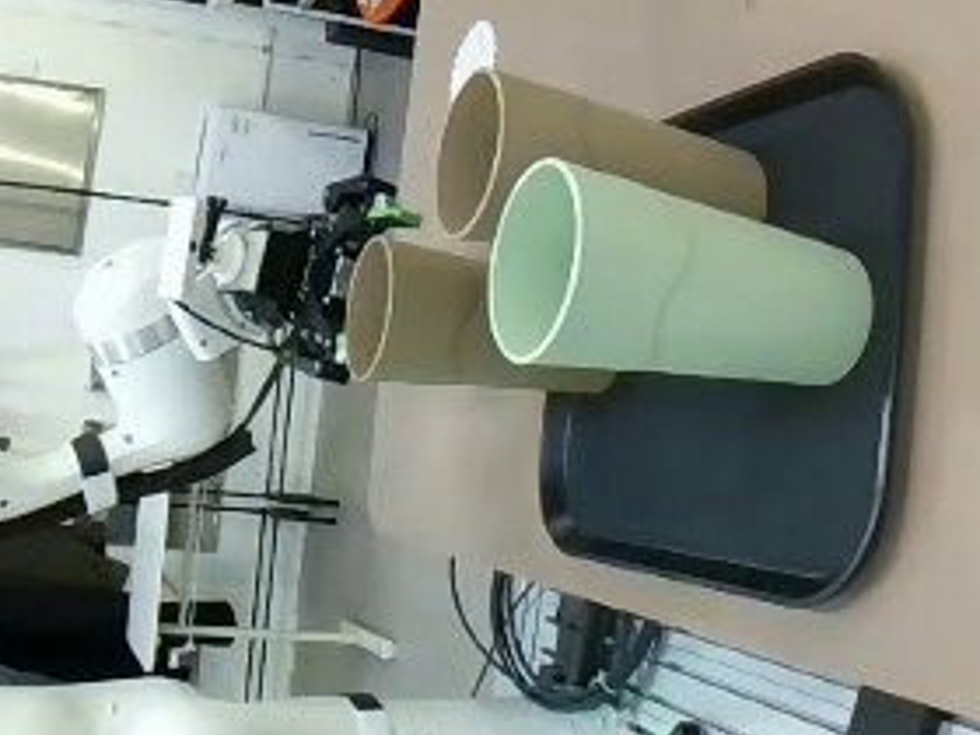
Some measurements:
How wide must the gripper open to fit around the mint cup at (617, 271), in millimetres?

73

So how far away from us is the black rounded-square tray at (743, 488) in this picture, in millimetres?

631

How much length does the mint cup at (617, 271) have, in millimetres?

174

